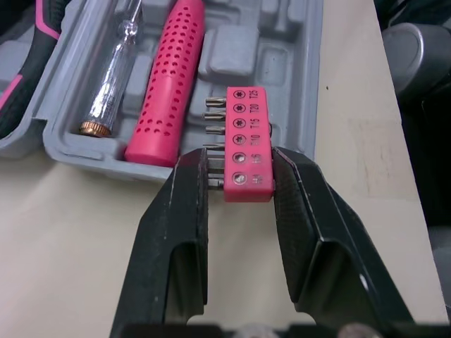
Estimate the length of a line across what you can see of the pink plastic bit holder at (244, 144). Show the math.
Real span ≈ 1.7 cm
Edge pixels: (225, 144), (270, 144)
Span in the image = 270 - 225 = 45 px
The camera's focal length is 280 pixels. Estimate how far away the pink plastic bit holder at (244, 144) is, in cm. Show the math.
Distance = focal length * real span / span in the image = 280 * 1.7 / 45 = 10.6 cm
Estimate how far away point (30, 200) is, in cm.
13.1
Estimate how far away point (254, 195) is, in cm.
9.0
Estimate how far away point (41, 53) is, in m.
0.137
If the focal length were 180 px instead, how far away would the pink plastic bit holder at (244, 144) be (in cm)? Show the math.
Distance = focal length * real span / span in the image = 180 * 1.7 / 45 = 6.8 cm
